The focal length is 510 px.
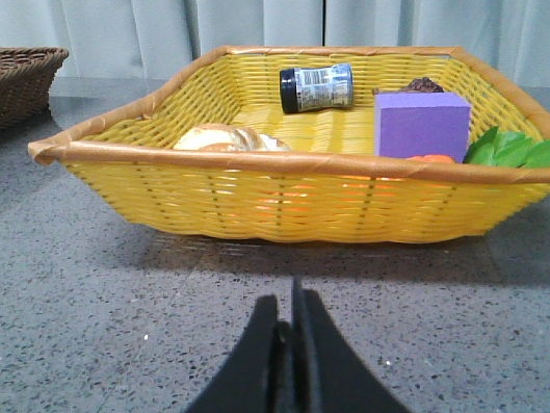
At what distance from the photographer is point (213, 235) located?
0.302m

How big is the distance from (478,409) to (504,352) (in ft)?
0.131

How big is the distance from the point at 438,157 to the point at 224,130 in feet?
0.450

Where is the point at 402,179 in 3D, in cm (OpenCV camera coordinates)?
(6.3, -1.3, 25.1)

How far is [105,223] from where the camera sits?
36.4cm

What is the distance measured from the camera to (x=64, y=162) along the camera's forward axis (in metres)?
0.271

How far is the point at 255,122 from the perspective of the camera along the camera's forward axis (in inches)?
21.52

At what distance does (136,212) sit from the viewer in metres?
0.298

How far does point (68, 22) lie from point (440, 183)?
72.3 centimetres

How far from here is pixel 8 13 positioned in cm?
80.9

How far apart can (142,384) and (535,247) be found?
243mm

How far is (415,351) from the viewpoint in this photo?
0.781 ft

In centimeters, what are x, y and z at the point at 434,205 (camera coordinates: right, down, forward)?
(8.3, -0.1, 26.7)

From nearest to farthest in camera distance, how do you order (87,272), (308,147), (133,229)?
1. (87,272)
2. (133,229)
3. (308,147)

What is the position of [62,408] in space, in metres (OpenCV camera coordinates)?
(-0.087, 0.082, 0.215)

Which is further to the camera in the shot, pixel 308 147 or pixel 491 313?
pixel 308 147

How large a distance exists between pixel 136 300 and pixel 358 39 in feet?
1.849

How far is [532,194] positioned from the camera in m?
0.258

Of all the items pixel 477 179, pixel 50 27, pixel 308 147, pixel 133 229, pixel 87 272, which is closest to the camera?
pixel 477 179

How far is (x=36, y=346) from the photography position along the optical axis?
0.816 feet

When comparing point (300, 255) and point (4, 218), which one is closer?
point (300, 255)

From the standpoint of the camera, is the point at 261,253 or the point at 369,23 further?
the point at 369,23

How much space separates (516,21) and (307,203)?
56.6 cm
